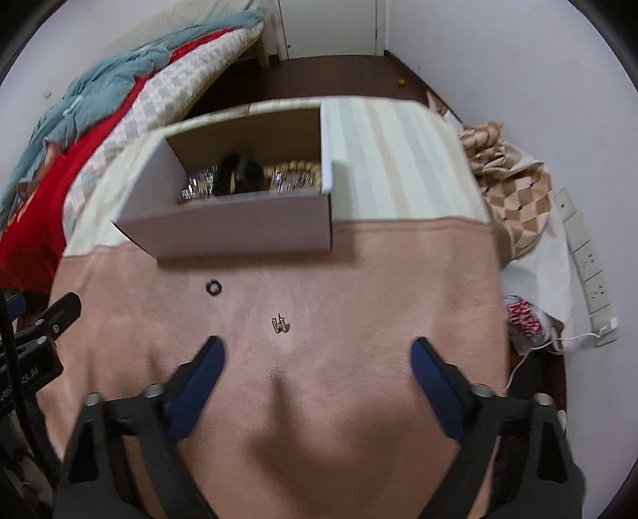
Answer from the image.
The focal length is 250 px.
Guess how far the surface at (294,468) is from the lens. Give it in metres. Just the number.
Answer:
0.132
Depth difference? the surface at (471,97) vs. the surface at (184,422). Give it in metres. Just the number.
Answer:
0.671
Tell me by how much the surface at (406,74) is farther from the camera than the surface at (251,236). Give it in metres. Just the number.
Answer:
1.125
